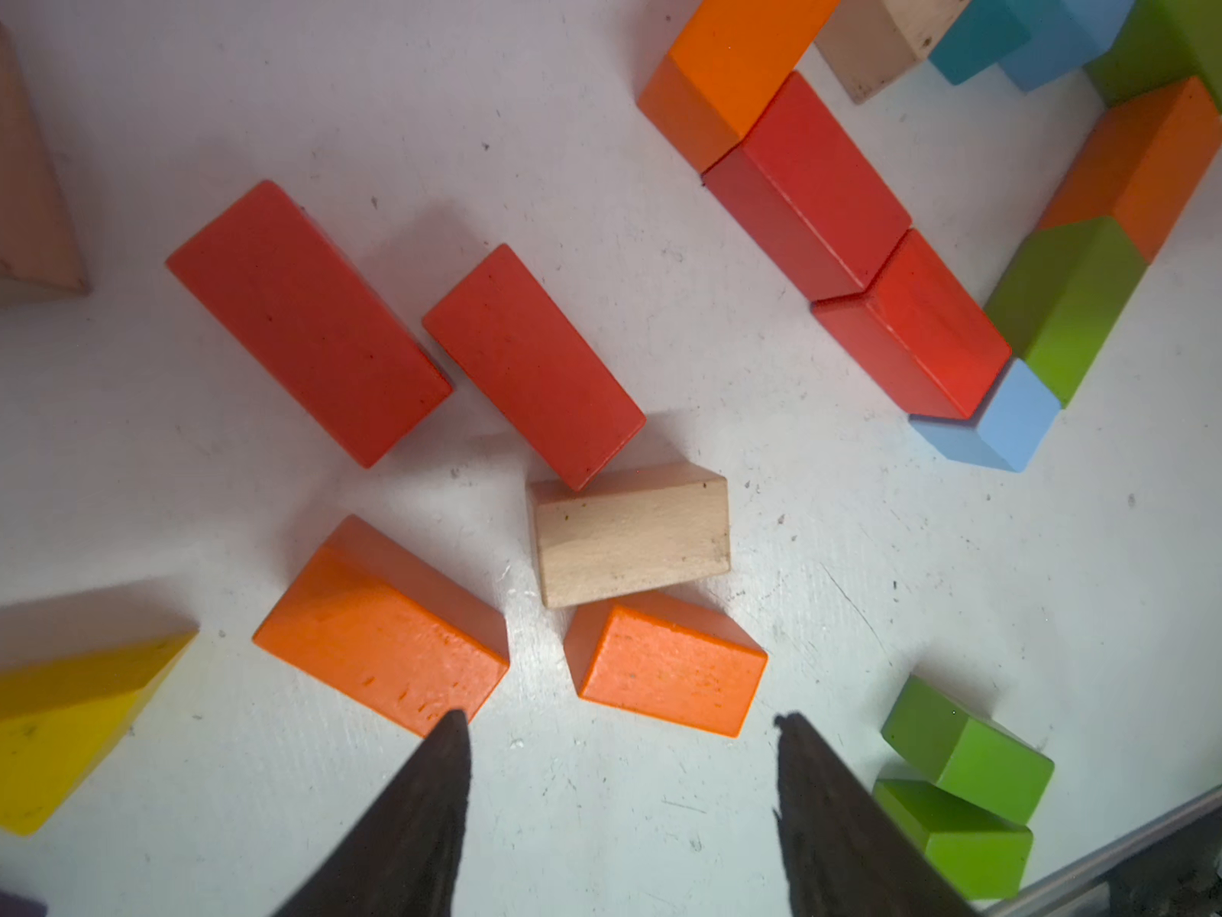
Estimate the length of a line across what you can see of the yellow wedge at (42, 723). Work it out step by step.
True size: about 3.6 cm
Endpoints: (30, 664), (60, 805)
Apparent size = sqrt((60 - 30)^2 + (805 - 664)^2) = 144 px
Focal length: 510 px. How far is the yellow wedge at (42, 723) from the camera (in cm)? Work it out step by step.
Depth = focal length * true size / apparent size = 510 * 3.6 / 144 = 12.8 cm
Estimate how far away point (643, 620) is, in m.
0.16
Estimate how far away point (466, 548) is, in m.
0.16
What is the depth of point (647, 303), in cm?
16.8
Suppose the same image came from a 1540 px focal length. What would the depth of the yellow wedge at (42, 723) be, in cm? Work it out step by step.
Depth = focal length * true size / apparent size = 1540 * 3.6 / 144 = 38.5 cm
